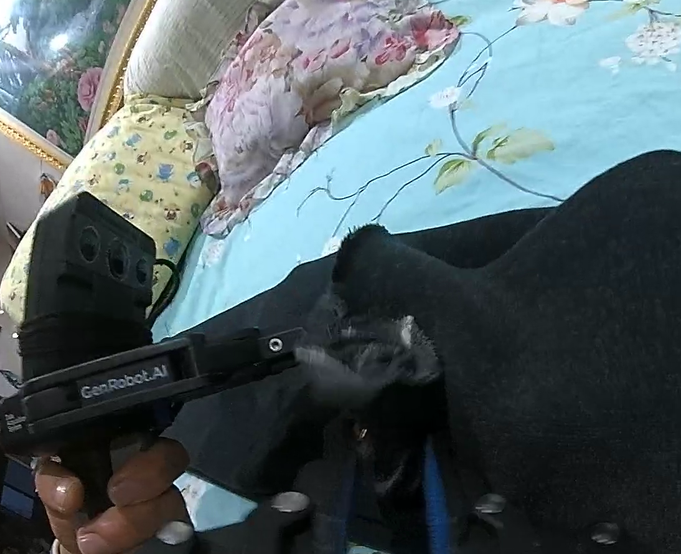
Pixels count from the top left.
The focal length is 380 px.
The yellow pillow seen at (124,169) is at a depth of 596 millimeters.
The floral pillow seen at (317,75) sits 415 millimeters from the camera.
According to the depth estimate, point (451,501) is 74 millimeters from the camera.
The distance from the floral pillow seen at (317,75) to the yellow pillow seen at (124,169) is 403 millimeters.
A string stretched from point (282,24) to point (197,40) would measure 204 millimeters.
